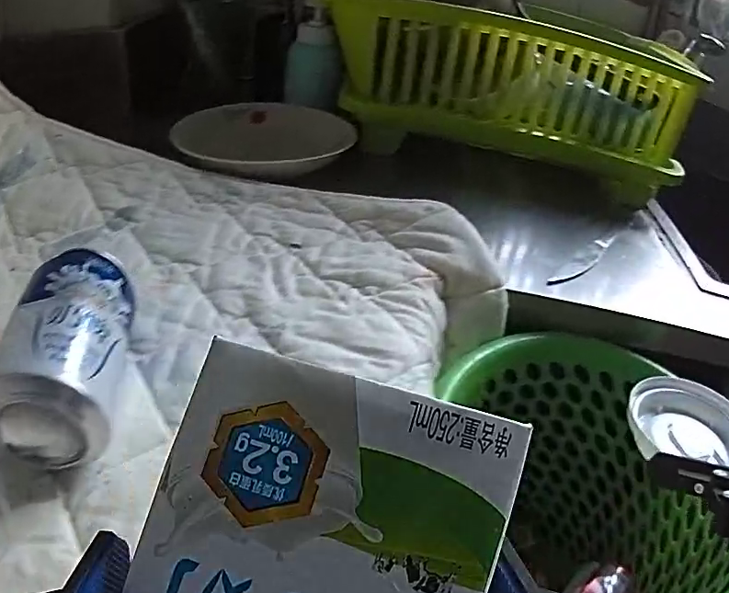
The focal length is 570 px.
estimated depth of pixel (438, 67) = 0.536 metres
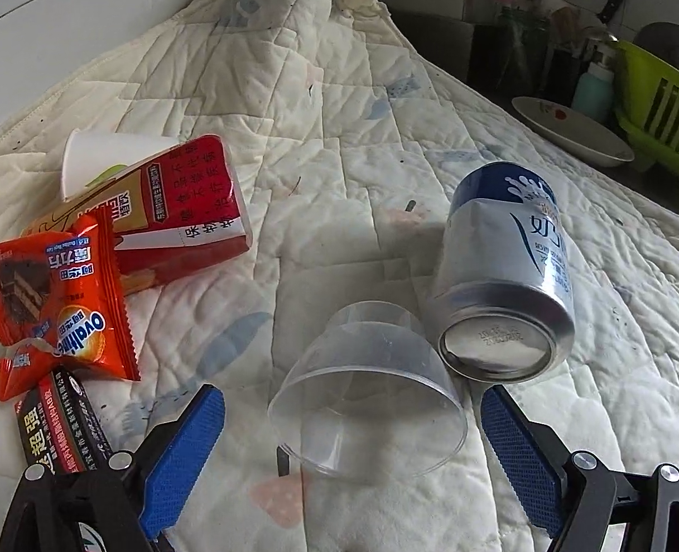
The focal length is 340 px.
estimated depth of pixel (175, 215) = 0.150 metres
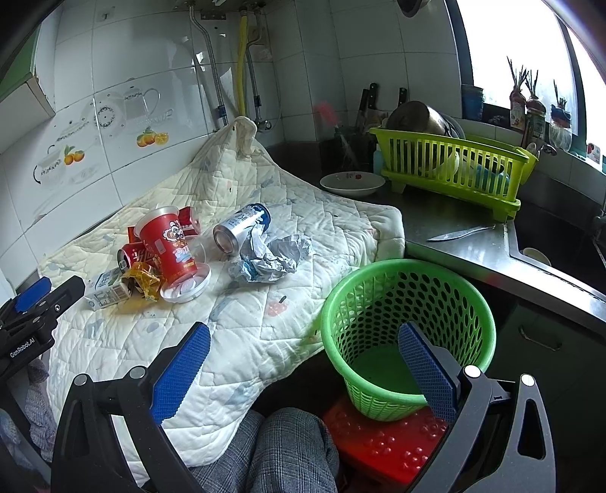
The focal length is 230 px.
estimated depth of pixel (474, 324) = 0.294 metres
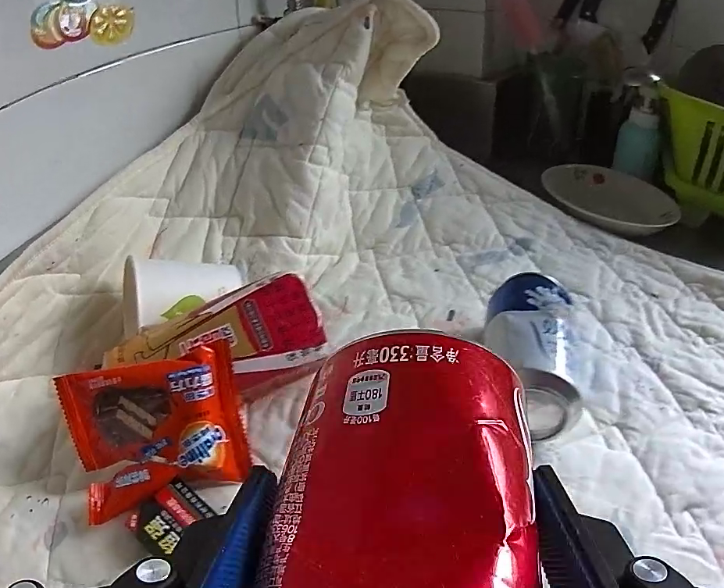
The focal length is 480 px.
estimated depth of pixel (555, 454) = 0.269 metres
